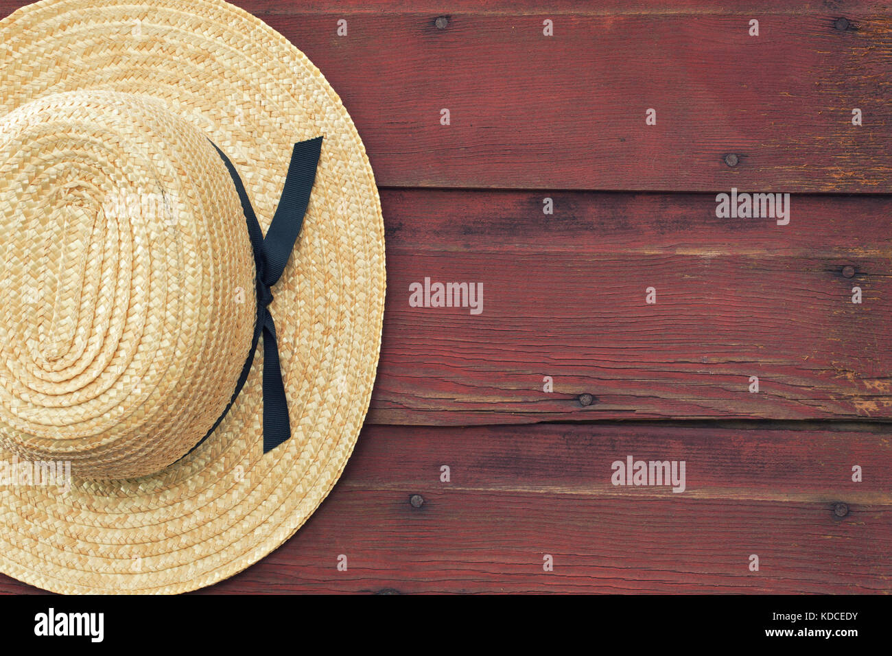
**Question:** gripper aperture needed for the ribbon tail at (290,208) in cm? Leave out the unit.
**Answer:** 1.5

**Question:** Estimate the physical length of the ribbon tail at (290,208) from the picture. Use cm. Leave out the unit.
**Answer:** 9.1

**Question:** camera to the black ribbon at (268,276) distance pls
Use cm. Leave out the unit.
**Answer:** 50.6

